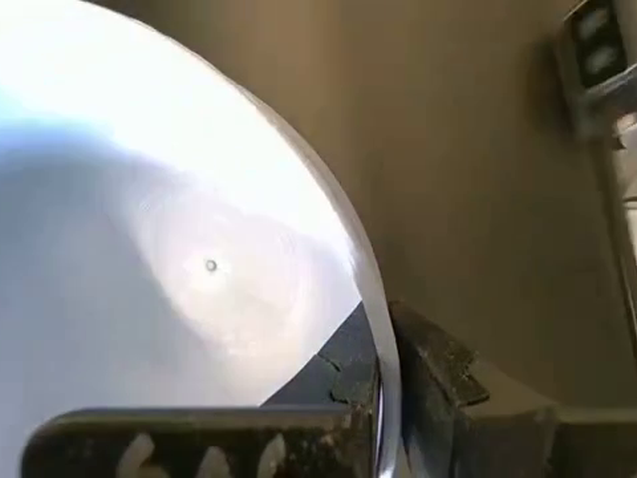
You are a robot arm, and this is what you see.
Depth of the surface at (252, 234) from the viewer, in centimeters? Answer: Roughly 14.7 centimeters.
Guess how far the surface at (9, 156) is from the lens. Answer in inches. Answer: Roughly 5.2 inches.
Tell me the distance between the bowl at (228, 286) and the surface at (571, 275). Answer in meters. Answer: Roughly 0.184 meters.
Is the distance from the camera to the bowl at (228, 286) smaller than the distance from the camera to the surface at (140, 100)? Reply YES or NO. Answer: NO.
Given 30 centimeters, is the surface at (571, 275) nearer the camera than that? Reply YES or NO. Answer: YES.
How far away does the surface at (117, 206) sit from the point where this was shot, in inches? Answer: Roughly 6.0 inches.
